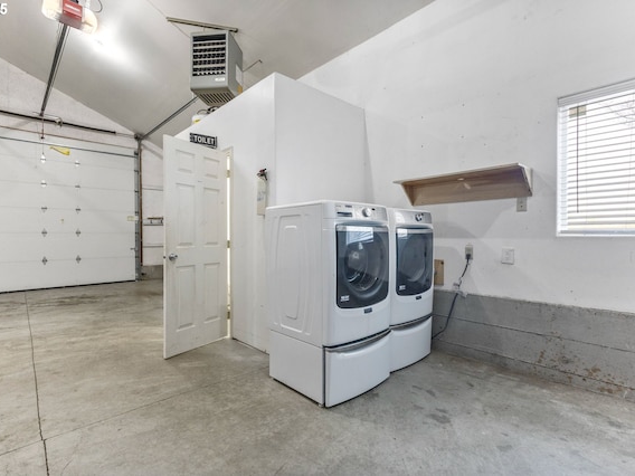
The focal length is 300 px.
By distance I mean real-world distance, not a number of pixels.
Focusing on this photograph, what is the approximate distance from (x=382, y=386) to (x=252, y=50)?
4.00m

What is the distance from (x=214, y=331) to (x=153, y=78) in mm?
4225

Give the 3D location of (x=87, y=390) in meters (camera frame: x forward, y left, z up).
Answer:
(2.18, 1.68, -1.12)

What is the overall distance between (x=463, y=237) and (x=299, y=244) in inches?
64.9

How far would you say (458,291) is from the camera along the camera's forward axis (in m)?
2.83

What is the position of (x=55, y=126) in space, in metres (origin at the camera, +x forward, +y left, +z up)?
(6.06, 5.35, 2.27)

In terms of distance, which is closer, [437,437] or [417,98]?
[437,437]

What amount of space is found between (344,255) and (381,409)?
1.02m

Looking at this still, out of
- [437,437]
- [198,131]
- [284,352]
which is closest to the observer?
[437,437]

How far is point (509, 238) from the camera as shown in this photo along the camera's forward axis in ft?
8.39

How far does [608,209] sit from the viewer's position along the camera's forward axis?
7.20 ft

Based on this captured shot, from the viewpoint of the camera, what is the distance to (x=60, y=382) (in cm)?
228

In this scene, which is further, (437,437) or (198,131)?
(198,131)

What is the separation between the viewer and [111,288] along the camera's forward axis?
20.2ft

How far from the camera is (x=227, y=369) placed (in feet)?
8.35

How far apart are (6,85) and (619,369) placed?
371 inches

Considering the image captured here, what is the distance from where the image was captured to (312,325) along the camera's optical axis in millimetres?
2033

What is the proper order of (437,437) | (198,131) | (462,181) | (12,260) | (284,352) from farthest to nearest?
(12,260), (198,131), (462,181), (284,352), (437,437)

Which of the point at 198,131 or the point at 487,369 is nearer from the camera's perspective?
the point at 487,369

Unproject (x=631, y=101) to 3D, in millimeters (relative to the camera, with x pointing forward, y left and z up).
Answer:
(2118, -2184, 953)

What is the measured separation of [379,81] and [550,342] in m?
3.00

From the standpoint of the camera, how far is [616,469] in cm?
145

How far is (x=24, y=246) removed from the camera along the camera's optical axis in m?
5.70
